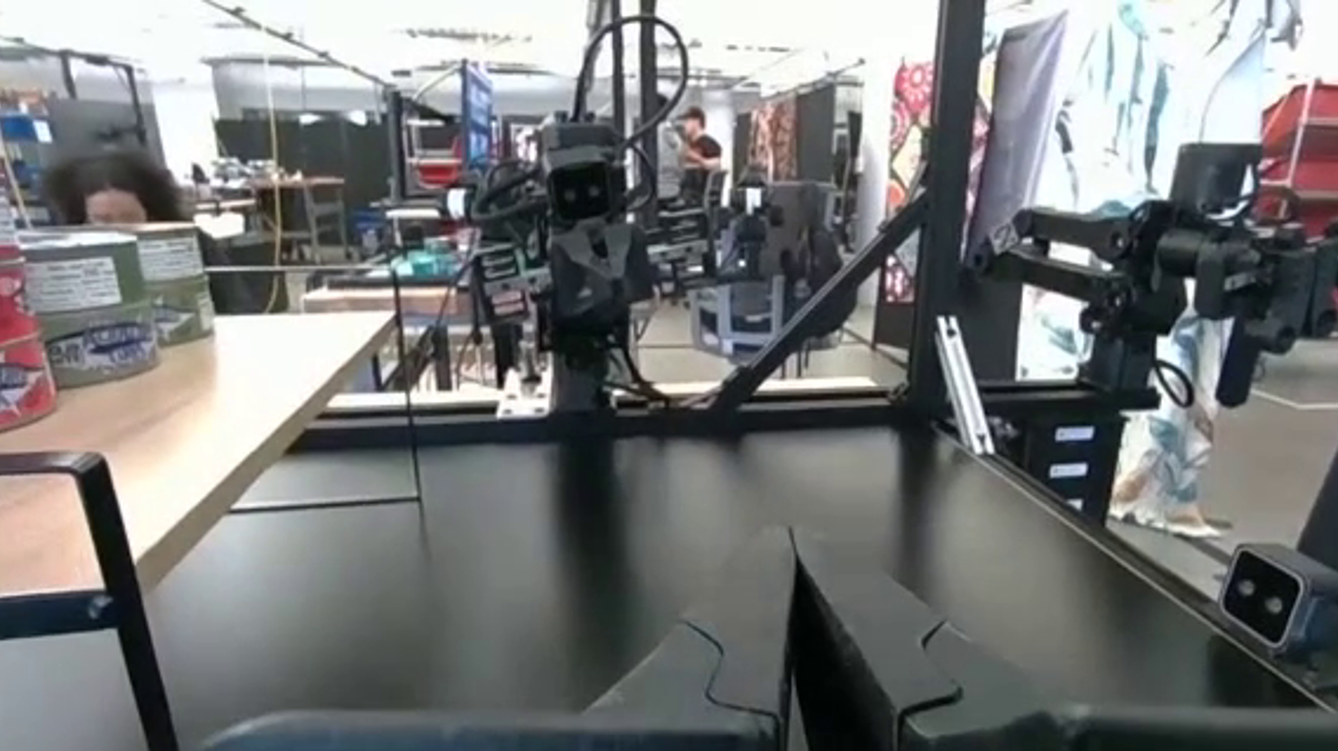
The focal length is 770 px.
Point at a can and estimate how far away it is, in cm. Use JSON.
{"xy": [100, 342], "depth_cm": 35.7}
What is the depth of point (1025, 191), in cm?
316.0
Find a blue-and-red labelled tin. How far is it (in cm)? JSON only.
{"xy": [1, 321], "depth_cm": 29.0}
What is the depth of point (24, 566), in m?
0.194
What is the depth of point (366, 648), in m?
0.406
